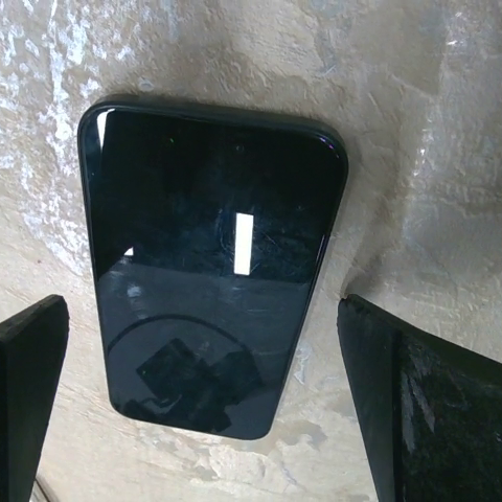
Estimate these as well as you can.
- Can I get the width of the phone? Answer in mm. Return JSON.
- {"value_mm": 70}
